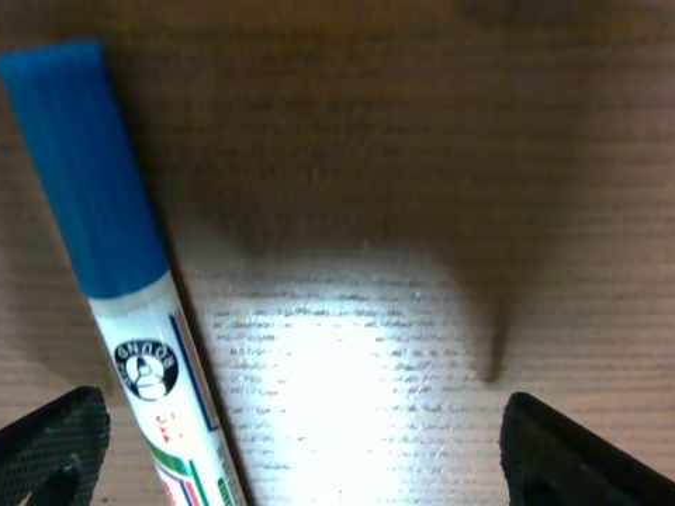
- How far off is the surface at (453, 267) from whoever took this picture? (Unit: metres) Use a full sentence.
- The estimated depth of the surface at (453, 267) from the camera is 0.09 metres.
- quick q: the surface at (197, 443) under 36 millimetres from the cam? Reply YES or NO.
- NO.
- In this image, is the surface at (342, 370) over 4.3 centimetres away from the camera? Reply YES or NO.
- YES.
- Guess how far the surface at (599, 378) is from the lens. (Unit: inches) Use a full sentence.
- From the lens, the surface at (599, 378) is about 4 inches away.
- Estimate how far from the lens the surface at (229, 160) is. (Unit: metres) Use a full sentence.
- Relative to the camera, the surface at (229, 160) sits at a depth of 0.08 metres.
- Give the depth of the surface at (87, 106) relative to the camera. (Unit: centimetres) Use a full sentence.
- The range from the camera to the surface at (87, 106) is 6 centimetres.
